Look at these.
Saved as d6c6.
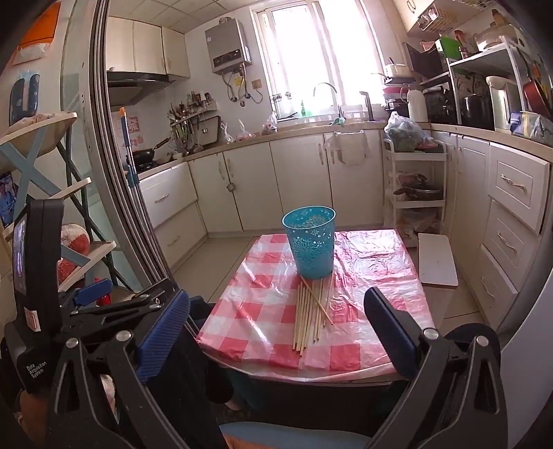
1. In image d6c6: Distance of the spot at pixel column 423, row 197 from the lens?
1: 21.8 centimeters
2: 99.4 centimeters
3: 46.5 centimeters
2
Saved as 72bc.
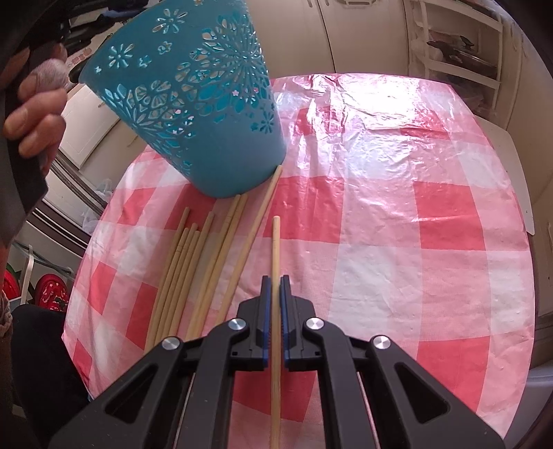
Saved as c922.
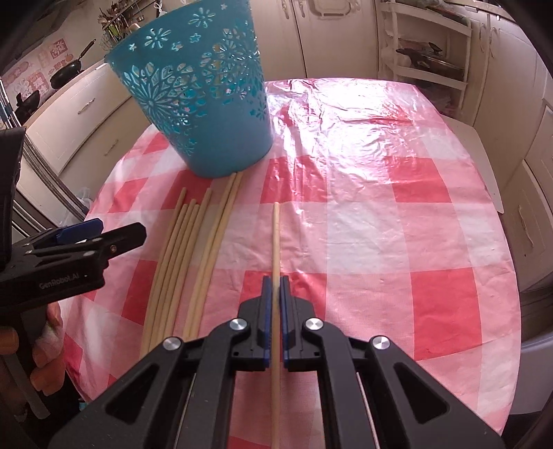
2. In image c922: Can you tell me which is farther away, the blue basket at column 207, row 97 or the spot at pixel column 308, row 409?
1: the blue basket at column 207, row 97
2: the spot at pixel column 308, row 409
1
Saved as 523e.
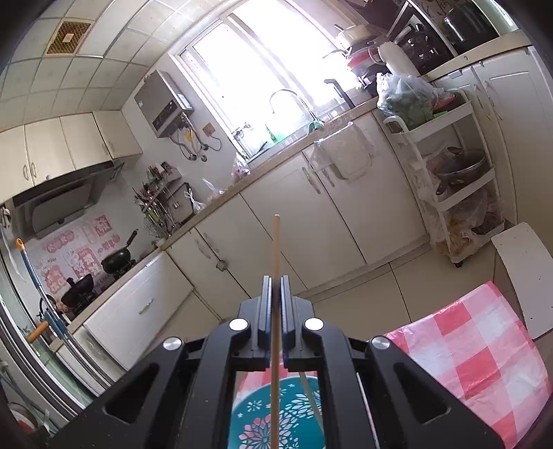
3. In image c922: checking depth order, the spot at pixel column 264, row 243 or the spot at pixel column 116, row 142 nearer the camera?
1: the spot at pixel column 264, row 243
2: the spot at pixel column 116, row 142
1
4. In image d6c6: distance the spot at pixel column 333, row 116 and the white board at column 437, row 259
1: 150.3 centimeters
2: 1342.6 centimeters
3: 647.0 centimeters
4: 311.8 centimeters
1
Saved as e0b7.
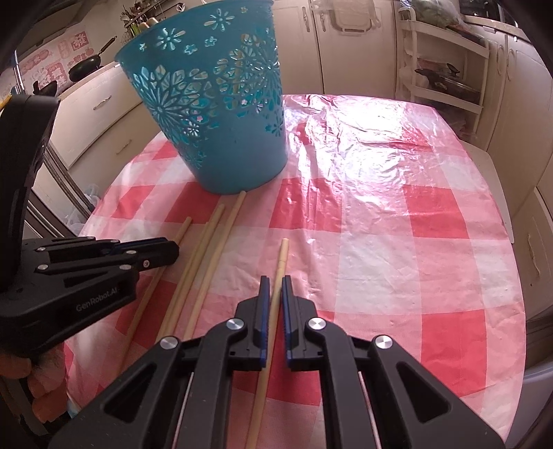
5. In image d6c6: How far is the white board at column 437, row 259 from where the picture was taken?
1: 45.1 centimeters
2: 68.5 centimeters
2
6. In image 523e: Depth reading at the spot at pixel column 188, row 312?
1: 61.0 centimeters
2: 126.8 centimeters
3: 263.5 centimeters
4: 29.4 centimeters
2
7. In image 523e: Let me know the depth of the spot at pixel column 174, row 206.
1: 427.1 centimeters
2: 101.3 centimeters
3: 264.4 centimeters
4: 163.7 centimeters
4
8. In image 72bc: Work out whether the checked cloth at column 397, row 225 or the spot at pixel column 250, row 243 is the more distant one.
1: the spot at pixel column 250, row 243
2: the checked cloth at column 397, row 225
1
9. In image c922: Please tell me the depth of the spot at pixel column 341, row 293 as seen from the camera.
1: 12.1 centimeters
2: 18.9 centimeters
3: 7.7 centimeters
1
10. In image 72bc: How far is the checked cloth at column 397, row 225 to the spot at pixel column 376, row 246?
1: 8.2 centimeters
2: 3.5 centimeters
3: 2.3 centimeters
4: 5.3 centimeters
3
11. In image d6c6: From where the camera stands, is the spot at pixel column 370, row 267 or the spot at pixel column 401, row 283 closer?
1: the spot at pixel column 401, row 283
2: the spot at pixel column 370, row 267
1
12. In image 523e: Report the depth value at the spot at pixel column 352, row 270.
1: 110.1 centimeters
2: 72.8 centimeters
1
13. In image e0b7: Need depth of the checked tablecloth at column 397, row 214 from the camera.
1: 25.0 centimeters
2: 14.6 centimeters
2
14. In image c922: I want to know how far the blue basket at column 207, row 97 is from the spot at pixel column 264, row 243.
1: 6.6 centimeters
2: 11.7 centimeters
2
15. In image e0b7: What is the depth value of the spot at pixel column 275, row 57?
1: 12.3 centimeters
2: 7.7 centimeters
1
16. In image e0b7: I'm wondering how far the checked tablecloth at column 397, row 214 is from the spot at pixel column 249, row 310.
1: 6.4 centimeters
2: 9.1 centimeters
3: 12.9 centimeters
3
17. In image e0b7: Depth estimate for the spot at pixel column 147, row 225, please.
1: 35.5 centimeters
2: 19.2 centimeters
2
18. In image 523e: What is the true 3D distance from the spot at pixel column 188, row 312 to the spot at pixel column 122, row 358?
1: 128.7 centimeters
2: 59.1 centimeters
2
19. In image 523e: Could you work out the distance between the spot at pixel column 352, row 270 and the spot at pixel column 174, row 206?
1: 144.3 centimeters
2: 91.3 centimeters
1
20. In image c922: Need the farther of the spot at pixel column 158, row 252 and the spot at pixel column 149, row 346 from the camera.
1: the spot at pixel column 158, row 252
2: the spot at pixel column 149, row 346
1
